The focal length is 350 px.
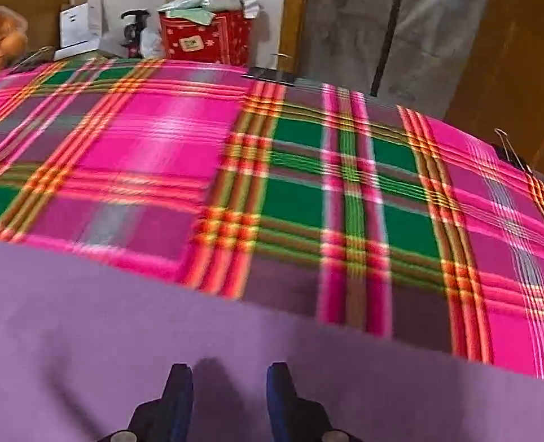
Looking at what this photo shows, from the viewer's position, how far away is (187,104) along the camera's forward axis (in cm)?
28.0

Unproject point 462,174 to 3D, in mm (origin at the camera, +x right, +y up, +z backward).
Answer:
(165, 46, -266)

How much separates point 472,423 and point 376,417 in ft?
0.18

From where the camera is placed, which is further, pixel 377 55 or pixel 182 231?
pixel 377 55

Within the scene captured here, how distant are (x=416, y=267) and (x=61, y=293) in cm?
19.1

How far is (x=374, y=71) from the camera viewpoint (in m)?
1.56

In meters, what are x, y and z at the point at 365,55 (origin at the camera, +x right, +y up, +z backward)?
(0.466, 0.817, -1.513)

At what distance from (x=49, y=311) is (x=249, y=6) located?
1.22 meters

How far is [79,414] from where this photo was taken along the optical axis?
106mm

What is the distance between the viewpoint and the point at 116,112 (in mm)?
267

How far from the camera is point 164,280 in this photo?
161 mm

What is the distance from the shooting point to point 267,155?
9.41 inches

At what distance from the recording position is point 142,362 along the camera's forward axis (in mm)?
126

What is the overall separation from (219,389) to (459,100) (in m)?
1.74

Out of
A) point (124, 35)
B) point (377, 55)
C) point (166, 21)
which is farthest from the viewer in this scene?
point (377, 55)

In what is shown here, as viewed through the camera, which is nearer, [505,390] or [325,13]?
[505,390]

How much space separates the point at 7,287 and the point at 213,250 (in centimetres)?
11.3

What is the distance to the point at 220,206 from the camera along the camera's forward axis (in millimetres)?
200

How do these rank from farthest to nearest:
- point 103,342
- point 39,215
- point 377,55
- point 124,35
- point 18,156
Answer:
point 377,55 > point 124,35 > point 18,156 > point 39,215 > point 103,342

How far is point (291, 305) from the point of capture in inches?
6.36

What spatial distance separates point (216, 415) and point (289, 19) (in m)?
1.40

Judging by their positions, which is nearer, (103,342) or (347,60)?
(103,342)

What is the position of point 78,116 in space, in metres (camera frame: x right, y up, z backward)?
(-0.164, 0.099, -0.261)
